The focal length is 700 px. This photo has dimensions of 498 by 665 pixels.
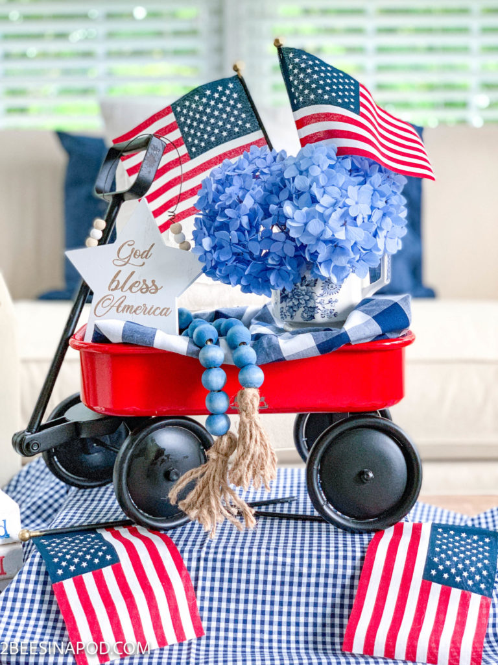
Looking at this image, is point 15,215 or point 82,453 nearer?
point 82,453

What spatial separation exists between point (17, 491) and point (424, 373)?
0.86m

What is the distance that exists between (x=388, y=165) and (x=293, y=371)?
0.91 ft

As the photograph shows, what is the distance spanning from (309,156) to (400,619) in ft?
1.82

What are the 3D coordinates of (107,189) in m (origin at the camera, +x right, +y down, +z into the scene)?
(-0.20, -0.20, 1.00)

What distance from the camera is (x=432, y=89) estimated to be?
2.50m

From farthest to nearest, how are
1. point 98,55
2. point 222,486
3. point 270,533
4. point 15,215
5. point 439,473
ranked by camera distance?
point 98,55 > point 15,215 > point 439,473 > point 270,533 > point 222,486

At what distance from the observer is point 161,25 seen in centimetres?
248

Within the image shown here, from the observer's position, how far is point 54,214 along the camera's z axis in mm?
2033

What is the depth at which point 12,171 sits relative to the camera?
6.64 feet

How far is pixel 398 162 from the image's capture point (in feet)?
2.88

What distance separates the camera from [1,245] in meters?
2.02

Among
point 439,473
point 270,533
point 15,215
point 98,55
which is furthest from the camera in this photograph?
point 98,55

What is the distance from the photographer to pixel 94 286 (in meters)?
0.87

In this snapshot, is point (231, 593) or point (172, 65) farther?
point (172, 65)

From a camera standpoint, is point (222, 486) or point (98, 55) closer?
point (222, 486)

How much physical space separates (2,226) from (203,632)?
4.91 feet

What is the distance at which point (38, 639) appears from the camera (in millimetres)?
818

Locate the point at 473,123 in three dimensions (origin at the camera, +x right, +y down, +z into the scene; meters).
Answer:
(0.81, -0.75, 2.53)

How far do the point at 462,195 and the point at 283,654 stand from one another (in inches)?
59.3

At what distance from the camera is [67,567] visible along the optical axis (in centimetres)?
84

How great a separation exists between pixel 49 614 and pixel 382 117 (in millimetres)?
757

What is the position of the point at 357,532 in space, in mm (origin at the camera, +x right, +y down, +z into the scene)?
(141, 259, 910)
